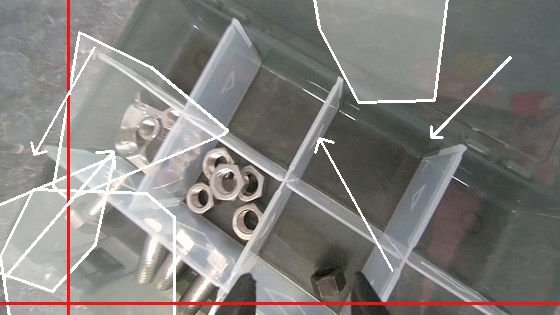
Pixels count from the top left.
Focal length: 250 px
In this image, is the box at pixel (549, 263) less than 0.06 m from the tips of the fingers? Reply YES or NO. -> NO
